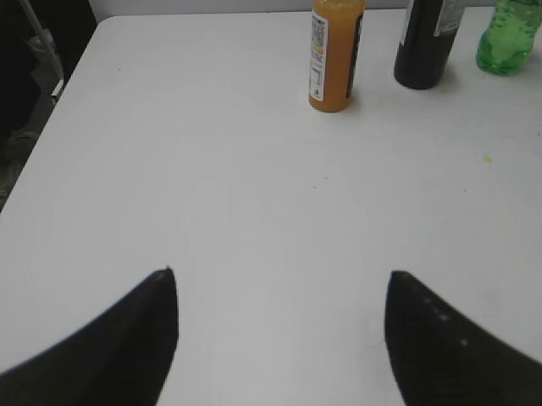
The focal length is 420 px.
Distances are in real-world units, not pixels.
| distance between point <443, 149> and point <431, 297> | 39 cm |
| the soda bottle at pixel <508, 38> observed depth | 50 cm |
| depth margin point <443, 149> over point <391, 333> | 34 cm |
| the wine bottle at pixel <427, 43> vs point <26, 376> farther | The wine bottle at pixel <427, 43> |
